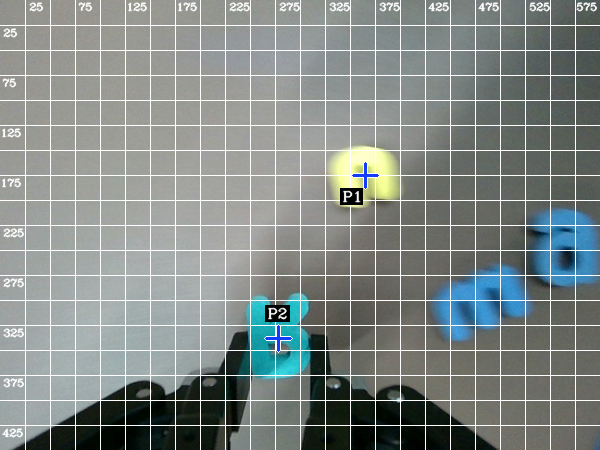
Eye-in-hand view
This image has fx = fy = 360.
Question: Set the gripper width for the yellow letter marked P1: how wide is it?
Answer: Around 0.032 m.

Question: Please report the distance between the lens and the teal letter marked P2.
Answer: Around 0.145 m.

